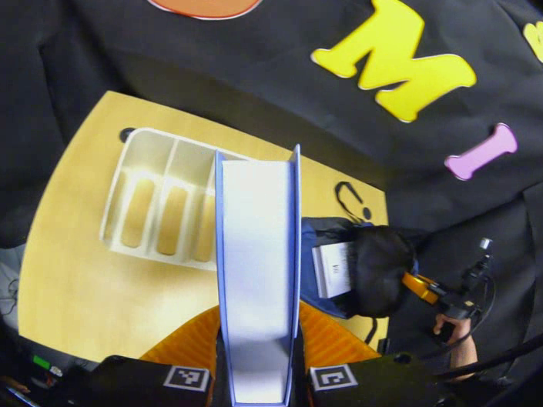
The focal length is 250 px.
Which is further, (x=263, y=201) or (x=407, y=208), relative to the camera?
(x=407, y=208)

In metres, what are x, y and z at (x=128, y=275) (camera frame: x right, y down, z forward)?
(-0.298, 0.173, 0.432)

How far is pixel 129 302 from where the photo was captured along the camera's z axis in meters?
0.413

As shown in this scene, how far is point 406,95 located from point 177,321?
0.786 m

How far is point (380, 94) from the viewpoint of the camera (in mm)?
489

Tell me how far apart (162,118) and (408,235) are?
1032 millimetres

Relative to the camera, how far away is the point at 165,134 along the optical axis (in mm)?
377

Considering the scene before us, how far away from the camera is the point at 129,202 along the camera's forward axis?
0.481 meters

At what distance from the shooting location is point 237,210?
10.9 cm

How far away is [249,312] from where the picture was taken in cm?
10.7

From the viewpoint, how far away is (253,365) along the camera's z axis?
105 mm

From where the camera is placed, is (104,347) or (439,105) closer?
(104,347)

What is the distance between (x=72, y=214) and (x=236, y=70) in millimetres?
516

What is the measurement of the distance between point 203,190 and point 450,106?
676mm

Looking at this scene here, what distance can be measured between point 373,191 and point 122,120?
943 millimetres

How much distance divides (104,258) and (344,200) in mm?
765

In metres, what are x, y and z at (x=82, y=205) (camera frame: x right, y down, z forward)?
(-0.408, 0.005, 0.420)

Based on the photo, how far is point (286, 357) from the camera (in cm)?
10.6

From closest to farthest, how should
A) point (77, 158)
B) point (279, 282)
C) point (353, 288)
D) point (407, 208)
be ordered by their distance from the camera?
point (279, 282), point (77, 158), point (353, 288), point (407, 208)

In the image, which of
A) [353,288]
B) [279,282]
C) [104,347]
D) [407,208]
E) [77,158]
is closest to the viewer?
[279,282]

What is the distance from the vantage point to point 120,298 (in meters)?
0.405

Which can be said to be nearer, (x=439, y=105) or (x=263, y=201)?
(x=263, y=201)

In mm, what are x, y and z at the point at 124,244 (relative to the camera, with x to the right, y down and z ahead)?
(-311, 99, 450)
